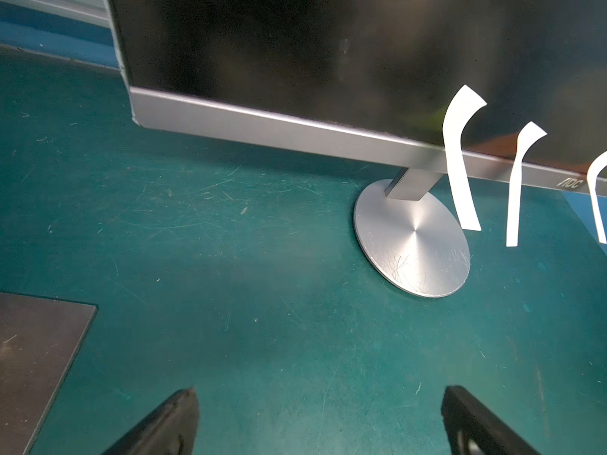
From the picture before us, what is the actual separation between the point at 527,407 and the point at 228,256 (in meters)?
0.403

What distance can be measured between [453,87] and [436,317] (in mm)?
273

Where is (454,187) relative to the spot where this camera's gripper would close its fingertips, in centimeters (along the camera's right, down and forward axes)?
(8.0, -7.7, 4.9)

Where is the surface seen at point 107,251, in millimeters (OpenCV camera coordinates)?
(-192, 23, 267)

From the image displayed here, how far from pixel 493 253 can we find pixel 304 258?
328 mm

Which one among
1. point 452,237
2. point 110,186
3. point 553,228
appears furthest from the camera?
point 553,228

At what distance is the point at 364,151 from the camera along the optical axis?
0.506 feet

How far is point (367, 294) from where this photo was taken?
0.308m

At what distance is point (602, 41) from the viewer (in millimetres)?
118

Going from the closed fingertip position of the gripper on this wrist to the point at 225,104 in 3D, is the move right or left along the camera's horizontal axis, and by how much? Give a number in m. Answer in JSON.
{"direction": "left", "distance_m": 0.044}

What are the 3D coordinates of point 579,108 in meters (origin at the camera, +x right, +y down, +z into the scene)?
(0.166, -0.067, 0.144)

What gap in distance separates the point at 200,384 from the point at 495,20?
0.984 feet

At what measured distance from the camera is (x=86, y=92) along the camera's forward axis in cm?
36.5

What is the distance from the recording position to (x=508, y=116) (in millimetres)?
146

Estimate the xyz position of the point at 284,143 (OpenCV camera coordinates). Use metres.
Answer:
(-0.010, -0.043, 0.145)

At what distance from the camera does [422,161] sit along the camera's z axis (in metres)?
0.165

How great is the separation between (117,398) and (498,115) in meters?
0.333

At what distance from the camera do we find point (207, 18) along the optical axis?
0.104 meters

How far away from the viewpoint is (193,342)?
0.792 feet

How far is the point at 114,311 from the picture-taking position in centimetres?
24.1

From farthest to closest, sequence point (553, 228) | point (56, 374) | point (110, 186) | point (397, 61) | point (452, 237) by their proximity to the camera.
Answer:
point (553, 228), point (452, 237), point (110, 186), point (56, 374), point (397, 61)

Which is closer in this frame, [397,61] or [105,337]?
[397,61]

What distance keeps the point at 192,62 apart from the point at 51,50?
43.7cm

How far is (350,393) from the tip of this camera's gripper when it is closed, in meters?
0.192

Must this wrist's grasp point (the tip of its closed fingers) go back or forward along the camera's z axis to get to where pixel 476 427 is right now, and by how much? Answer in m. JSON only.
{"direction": "back", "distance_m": 0.028}

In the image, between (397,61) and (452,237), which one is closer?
(397,61)

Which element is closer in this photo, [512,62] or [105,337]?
[512,62]
